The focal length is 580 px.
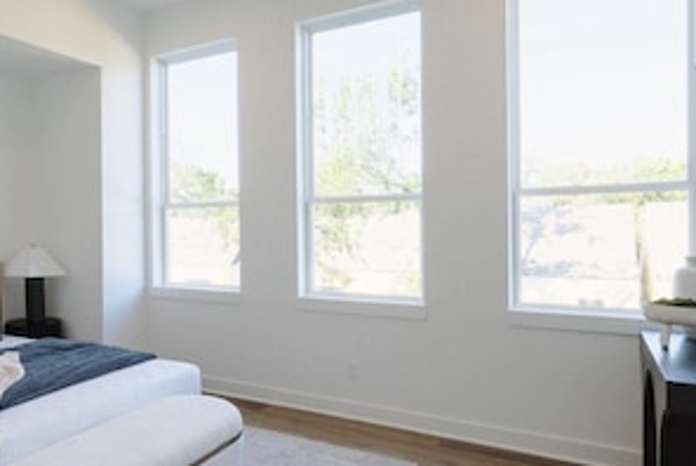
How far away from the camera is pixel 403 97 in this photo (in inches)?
167

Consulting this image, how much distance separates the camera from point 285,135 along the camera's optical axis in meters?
4.43

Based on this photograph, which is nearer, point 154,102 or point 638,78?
point 638,78

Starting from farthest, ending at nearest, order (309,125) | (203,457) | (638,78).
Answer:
(309,125), (638,78), (203,457)

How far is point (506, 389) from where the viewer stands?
3.91m

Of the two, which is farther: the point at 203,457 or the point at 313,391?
the point at 313,391

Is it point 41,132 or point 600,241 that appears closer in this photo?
point 600,241

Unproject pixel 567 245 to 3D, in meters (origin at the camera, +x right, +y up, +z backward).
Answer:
(1.22, -0.09, -3.89)

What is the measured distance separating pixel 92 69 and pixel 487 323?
138 inches

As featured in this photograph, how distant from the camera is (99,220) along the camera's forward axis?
4402 millimetres

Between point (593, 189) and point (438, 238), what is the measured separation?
89cm

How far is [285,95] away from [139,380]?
2461 mm

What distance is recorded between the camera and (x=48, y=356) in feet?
10.1

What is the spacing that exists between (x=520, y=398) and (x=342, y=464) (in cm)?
121

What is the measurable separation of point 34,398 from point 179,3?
3586mm

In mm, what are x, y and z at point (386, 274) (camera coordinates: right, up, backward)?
(206, -300, -4273)

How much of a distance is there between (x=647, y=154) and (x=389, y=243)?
60.0 inches

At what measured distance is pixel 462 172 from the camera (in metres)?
4.00

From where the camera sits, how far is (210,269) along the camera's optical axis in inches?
187

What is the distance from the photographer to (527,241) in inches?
156

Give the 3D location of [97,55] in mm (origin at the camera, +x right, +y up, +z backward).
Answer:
(-2025, 1431, -4328)

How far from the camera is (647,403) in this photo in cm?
336

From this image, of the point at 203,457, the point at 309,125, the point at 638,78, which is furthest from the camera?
the point at 309,125
